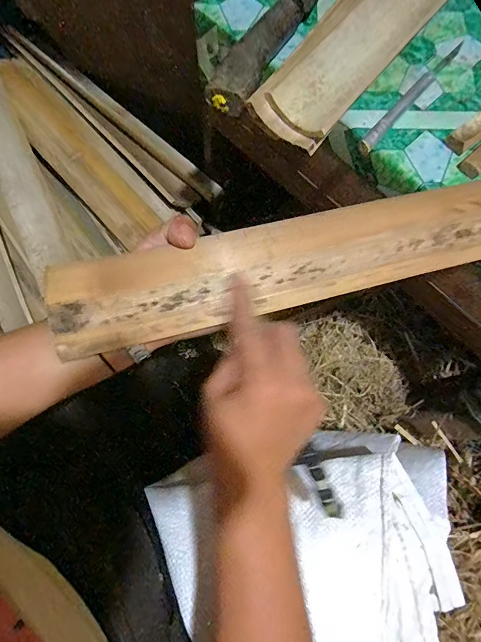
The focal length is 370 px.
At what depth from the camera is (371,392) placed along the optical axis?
666mm

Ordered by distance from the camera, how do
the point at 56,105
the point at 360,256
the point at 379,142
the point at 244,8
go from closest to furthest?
the point at 360,256 → the point at 379,142 → the point at 244,8 → the point at 56,105

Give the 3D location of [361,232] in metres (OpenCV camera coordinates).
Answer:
(0.098, -0.071, 0.296)

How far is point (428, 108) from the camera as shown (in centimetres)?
36.0

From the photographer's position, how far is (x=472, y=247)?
0.305 metres

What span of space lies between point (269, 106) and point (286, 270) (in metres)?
0.157

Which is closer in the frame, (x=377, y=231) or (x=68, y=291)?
(x=68, y=291)

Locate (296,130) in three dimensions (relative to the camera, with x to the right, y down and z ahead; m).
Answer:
(0.050, -0.172, 0.332)

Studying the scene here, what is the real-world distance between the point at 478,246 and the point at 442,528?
26.7 centimetres

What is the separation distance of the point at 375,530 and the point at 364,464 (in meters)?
0.061

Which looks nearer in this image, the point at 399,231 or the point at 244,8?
the point at 399,231

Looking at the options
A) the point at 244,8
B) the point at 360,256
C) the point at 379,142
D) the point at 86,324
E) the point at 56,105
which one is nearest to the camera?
the point at 86,324

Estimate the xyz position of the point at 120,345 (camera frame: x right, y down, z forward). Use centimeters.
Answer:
(-8.8, 1.8, 27.1)

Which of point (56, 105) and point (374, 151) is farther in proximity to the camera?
point (56, 105)

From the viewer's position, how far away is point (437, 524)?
14.06 inches

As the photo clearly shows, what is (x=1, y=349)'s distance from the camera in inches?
10.50

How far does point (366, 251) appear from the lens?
29.4cm

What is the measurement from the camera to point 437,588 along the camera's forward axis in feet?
1.119

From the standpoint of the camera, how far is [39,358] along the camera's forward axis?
0.268m

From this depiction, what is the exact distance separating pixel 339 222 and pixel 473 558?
52.1cm

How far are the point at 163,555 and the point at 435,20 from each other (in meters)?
0.611

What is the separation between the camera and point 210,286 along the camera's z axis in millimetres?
279

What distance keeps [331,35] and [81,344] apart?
354 millimetres
